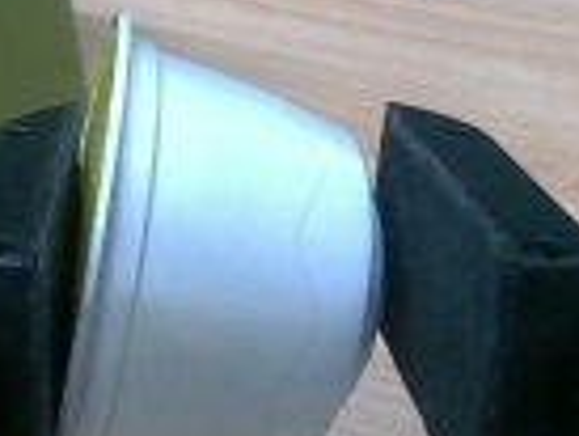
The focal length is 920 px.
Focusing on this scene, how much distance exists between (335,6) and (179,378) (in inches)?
10.25

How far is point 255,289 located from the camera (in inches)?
3.40

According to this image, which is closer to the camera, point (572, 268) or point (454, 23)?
point (572, 268)

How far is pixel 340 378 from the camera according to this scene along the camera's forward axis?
0.093 metres

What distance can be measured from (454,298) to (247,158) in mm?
23

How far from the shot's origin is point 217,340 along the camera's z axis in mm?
85

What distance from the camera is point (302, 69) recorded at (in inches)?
11.98

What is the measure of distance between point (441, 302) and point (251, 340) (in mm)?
17

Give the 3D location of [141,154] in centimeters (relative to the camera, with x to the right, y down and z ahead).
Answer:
(-1.4, -0.6, 8.3)

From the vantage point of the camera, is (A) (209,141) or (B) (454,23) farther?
(B) (454,23)

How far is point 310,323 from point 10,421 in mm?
30

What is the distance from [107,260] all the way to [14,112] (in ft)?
0.509

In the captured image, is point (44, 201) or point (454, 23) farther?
point (454, 23)

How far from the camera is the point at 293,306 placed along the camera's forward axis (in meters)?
0.088

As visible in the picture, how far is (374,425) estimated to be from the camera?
0.730 ft

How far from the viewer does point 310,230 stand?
0.297ft

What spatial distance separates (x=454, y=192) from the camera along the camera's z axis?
8.5 cm

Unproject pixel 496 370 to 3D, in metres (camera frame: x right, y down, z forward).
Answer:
(0.016, 0.012, 0.078)

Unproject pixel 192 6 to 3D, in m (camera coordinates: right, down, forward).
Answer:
(-0.035, -0.077, 0.328)

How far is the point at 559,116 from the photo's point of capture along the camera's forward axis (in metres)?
0.291

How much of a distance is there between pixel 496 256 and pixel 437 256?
0.011 metres
